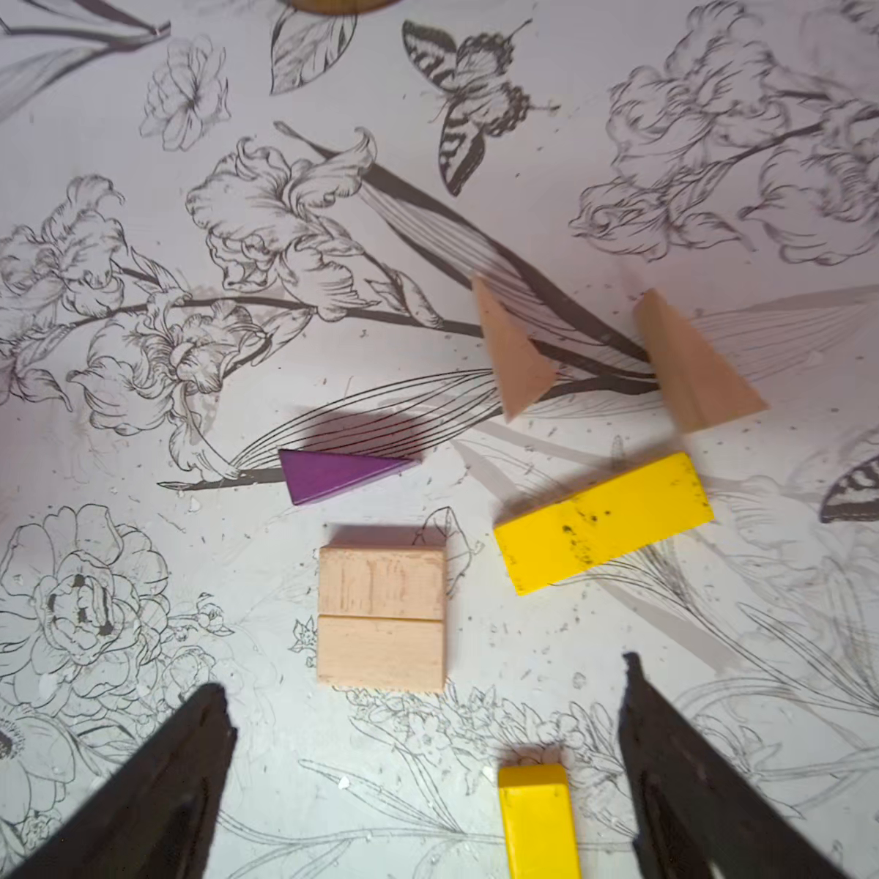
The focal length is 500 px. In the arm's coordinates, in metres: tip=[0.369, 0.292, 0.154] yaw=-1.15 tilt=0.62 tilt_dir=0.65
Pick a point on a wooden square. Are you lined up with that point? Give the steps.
Wooden square: pixel (382, 617)
Going straight down, the gripper lands at: (473, 587)
Gap right in the image ≈ -0.040 m
Gap up in the image ≈ -0.012 m
Image right, in the arm's axes = (cos(yaw), sin(yaw)) = (cos(-1.15), sin(-1.15)) = (0.408, -0.913)
Image up, in the arm's axes = (-sin(yaw), cos(yaw)) = (0.913, 0.408)
Move = gap right × image right + gap up × image up = -0.040 × (0.408, -0.913) + (-0.012) × (0.913, 0.408) = (-0.027, 0.032) m
Target = tip + move = (0.369, 0.292) + (-0.027, 0.032) = (0.342, 0.324) m
Length of the move = √((-0.027)² + 0.032²) = 0.042 m
Lined up (within 0.02 m)? 0.042 ≥ 0.02, so no
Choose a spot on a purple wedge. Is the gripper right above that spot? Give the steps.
Purple wedge: pixel (332, 474)
Going straight down, the gripper lands at: (473, 587)
Gap right in the image ≈ -0.060 m
Gap up in the image ≈ 0.049 m
Image right, in the arm's axes = (cos(yaw), sin(yaw)) = (cos(-1.15), sin(-1.15)) = (0.408, -0.913)
Image up, in the arm's axes = (-sin(yaw), cos(yaw)) = (0.913, 0.408)
Move = gap right × image right + gap up × image up = -0.060 × (0.408, -0.913) + 0.049 × (0.913, 0.408) = (0.020, 0.075) m
Target = tip + move = (0.369, 0.292) + (0.020, 0.075) = (0.389, 0.367) m
Length of the move = √(0.020² + 0.075²) = 0.078 m
Lined up (within 0.02 m)? 0.078 ≥ 0.02, so no
